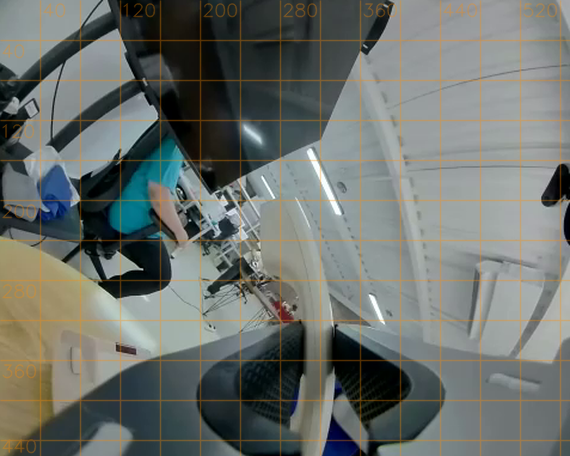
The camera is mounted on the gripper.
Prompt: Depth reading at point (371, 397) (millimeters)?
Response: 61 mm

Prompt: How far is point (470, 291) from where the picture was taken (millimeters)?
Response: 1591 mm

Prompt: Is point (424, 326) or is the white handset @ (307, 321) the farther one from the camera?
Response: Point (424, 326)

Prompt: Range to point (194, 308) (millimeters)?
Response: 2173 mm

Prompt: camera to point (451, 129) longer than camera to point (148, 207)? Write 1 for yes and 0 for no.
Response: 1

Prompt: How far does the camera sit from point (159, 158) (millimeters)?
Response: 791 mm

